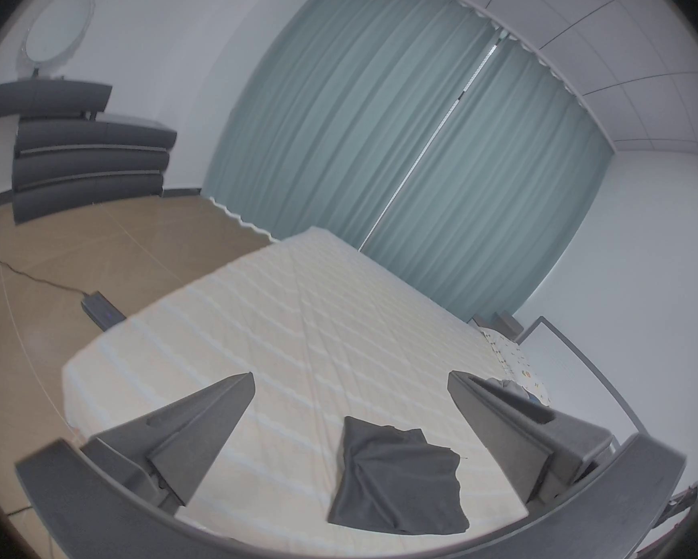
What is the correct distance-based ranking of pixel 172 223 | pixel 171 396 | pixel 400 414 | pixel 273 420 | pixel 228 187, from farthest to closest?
pixel 228 187
pixel 172 223
pixel 400 414
pixel 273 420
pixel 171 396

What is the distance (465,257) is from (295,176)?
1594 mm

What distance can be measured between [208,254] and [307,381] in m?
1.195

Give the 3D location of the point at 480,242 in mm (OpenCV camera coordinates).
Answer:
(1124, -310, 1590)

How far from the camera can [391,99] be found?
126.5cm

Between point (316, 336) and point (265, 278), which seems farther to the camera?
point (265, 278)

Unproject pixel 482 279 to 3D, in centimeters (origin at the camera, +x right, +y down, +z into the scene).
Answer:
(122.5, 0.3, 171.3)

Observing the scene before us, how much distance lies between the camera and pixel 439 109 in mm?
1242

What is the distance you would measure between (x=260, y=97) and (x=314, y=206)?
1101mm

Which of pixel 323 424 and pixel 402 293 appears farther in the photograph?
pixel 402 293

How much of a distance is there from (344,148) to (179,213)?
1396 millimetres

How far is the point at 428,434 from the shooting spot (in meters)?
0.440

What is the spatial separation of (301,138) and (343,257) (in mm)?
1097

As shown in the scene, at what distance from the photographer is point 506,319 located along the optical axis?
1752 millimetres

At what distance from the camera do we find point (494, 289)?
173.8 centimetres

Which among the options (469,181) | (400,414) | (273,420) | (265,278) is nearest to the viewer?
(273,420)

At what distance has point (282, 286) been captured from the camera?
2.057ft

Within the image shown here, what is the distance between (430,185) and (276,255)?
1.332 m

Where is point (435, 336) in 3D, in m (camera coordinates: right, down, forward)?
(0.437, 0.288, 0.990)

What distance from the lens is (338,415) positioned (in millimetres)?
377

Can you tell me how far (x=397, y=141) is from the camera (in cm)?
138.9

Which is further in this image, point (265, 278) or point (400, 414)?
point (265, 278)

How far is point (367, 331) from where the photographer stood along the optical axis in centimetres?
69.0
